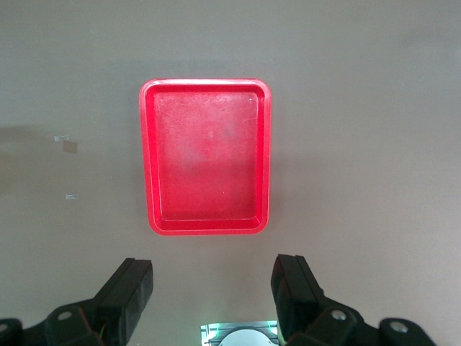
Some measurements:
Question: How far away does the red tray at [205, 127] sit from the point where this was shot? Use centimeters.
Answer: 59.6 centimeters.

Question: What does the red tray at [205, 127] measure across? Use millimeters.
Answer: 263 millimeters.

